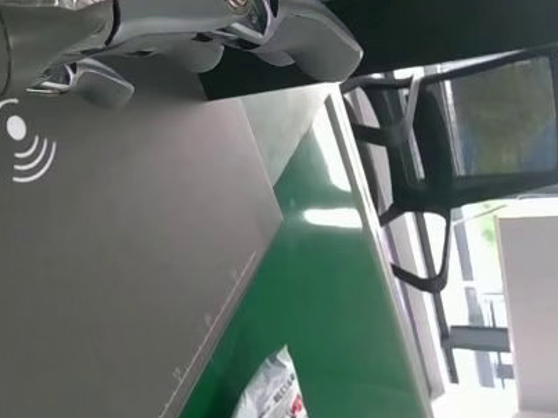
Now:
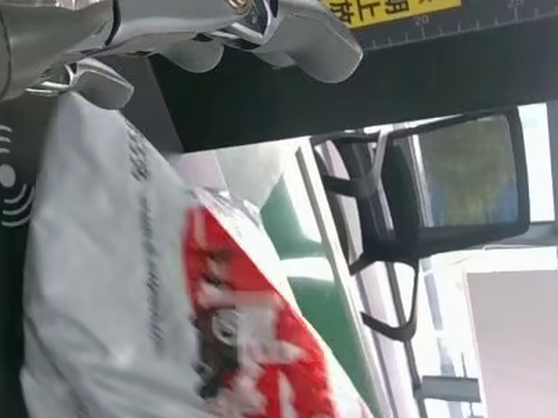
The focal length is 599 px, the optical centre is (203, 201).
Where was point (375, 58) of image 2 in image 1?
out of view
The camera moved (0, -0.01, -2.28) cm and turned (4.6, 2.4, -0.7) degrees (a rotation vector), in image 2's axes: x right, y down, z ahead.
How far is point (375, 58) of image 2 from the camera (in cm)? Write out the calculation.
Match in image 1: out of view, so can't triangulate
Depth ≈ 33.5 cm
